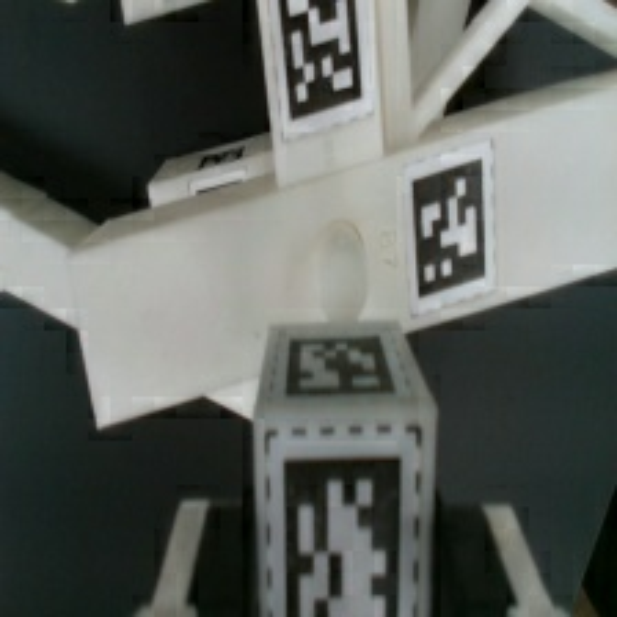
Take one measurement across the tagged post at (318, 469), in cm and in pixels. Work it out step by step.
Actual size ≈ 3.0 cm
Edges: (254, 469), (433, 469)
Size in the image = 433 − 254 = 179 px
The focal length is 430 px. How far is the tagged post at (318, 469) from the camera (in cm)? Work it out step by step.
Depth = focal length × actual size / size in the image = 430 × 3.0 / 179 = 7.2 cm
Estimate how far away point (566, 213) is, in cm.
12.7
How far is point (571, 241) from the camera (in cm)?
12.8
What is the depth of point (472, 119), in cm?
13.1
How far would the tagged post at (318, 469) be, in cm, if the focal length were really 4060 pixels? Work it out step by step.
Depth = focal length × actual size / size in the image = 4060 × 3.0 / 179 = 68.0 cm
